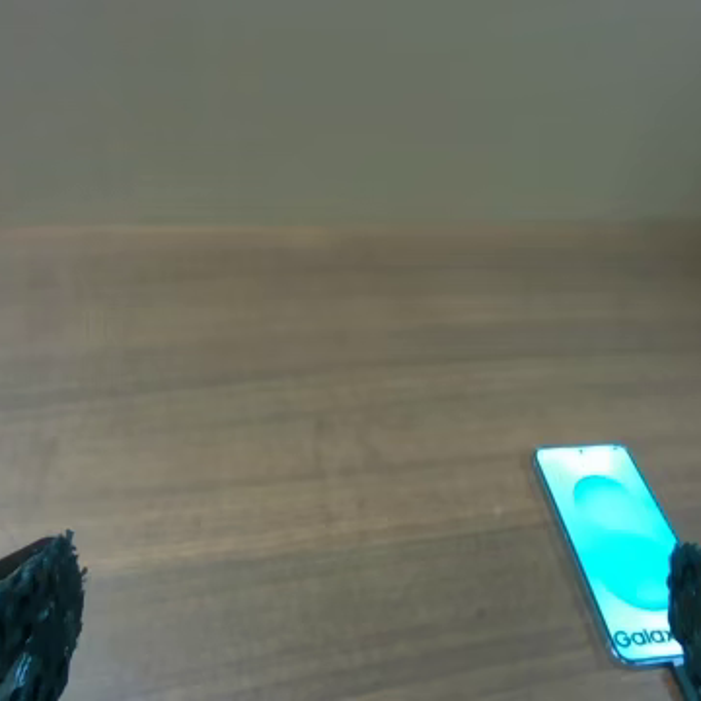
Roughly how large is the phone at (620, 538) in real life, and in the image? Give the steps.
Real span ≈ 14.4 cm
Edge pixels: (583, 446), (671, 662)
Span in the image = √((671 - 583)² + (662 - 446)²) = 233 px
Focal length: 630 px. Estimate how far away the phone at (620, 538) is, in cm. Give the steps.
Depth = focal length × real span / span in the image = 630 × 14.4 / 233 = 38.9 cm
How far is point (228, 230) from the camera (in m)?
0.63
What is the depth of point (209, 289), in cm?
54.6
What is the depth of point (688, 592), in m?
0.10
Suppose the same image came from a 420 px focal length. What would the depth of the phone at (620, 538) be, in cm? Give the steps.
Depth = focal length × real span / span in the image = 420 × 14.4 / 233 = 26.0 cm
